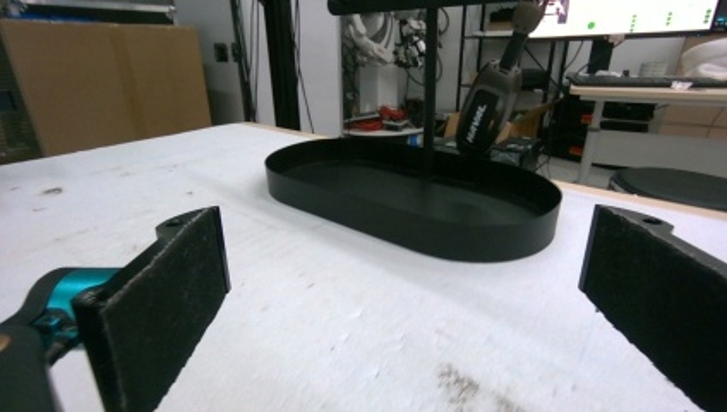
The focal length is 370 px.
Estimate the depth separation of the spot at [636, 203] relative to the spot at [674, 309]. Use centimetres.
29.1
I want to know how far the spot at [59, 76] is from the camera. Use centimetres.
153.9
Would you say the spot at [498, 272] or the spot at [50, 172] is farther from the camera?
spot at [50, 172]
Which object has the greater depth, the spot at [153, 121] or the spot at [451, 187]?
spot at [153, 121]
